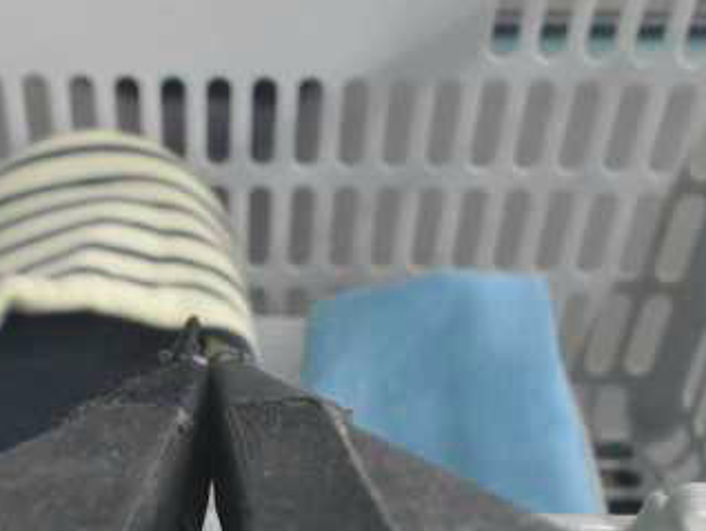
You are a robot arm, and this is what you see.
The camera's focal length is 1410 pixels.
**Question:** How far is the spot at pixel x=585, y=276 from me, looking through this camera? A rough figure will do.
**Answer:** 58 centimeters.

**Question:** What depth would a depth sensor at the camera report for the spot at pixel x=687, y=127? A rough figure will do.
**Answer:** 54 centimeters.

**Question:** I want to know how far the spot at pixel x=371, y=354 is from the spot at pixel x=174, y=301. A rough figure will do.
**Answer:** 6 centimeters.

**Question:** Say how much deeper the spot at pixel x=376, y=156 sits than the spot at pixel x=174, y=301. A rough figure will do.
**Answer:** 13 centimeters.

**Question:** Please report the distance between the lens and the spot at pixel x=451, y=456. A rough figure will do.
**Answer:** 38 centimeters.

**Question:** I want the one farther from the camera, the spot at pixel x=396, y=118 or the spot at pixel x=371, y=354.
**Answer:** The spot at pixel x=396, y=118.

